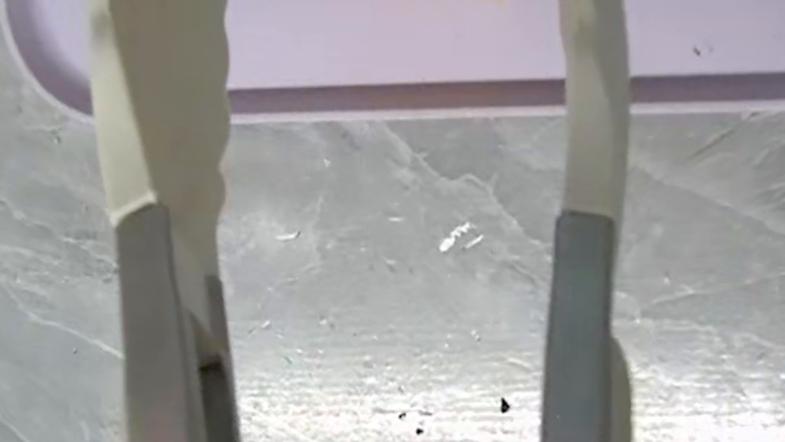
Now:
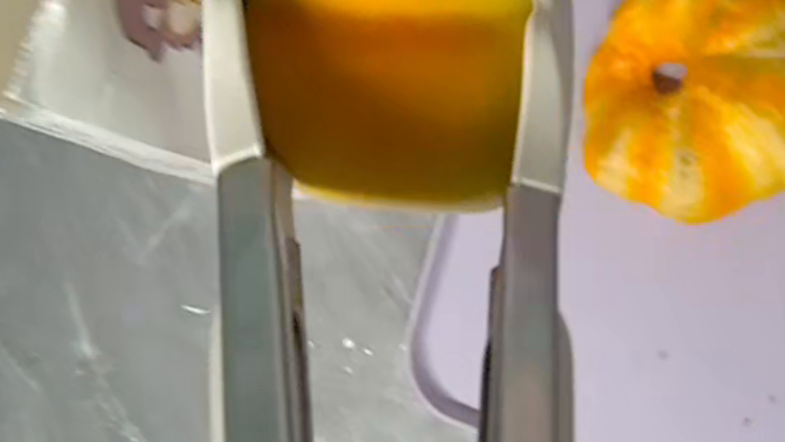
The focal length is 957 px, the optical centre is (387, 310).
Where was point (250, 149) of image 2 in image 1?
moved
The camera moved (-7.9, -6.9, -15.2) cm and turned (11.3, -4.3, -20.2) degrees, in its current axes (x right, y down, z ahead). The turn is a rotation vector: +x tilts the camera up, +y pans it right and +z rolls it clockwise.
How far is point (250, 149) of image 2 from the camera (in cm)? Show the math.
Match in image 1: it moved, so can't triangulate
Depth by eye ≈ 9.7 cm
